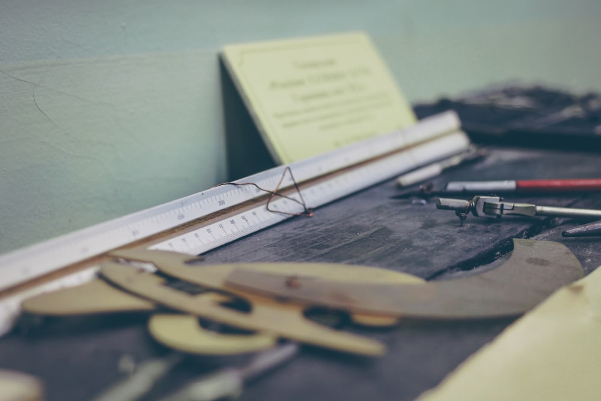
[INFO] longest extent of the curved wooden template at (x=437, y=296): 15.7 cm
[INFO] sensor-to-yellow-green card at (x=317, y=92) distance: 50.5 cm
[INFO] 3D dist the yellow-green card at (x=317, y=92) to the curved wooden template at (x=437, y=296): 24.8 cm
